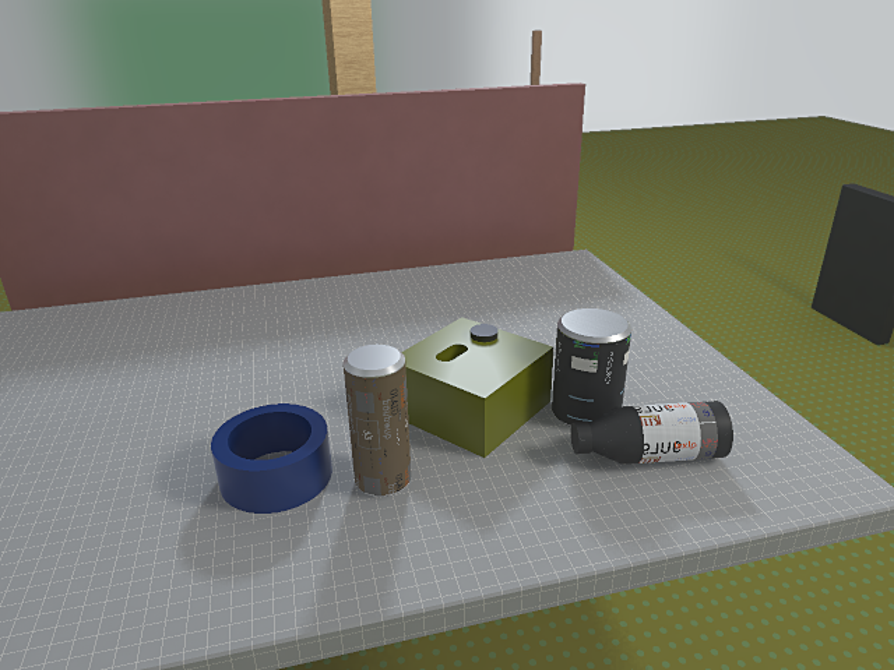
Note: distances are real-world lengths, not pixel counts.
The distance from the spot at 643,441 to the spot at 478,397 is 157 millimetres.
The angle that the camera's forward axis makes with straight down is 63°.
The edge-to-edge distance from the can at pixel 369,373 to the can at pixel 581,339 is 174 millimetres.
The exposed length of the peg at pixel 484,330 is 7 millimetres.
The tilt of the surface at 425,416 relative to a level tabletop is 90°.
